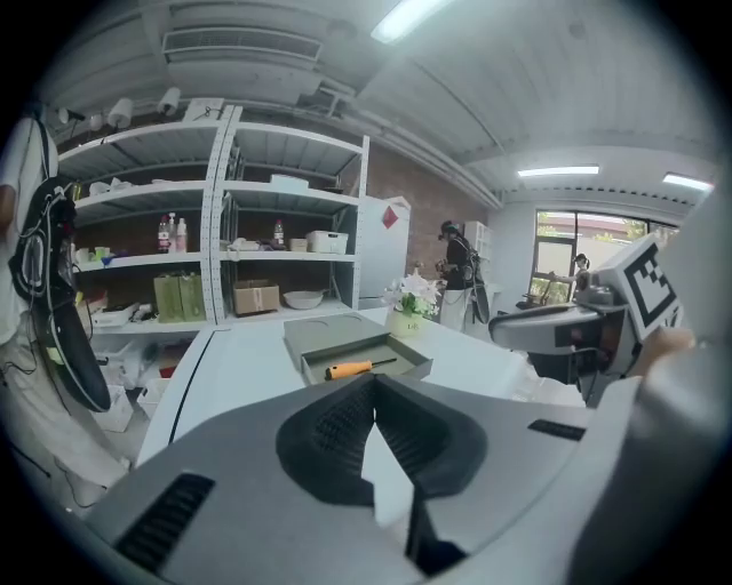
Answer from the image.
Input: The screwdriver at 349,370 or the point at 236,313, which one's closer?
Output: the screwdriver at 349,370
Input: The point at 273,347 and the point at 405,258: which is further from the camera?
Output: the point at 405,258
Input: Which is farther away in this picture, the point at 402,290 or the point at 445,294?
Output: the point at 445,294
Input: From where the camera is, is the point at 405,286 the more distant one compared to the point at 231,269?
Output: no
Input: Distance, the point at 445,294 to the screwdriver at 349,370?
Output: 202.4 centimetres
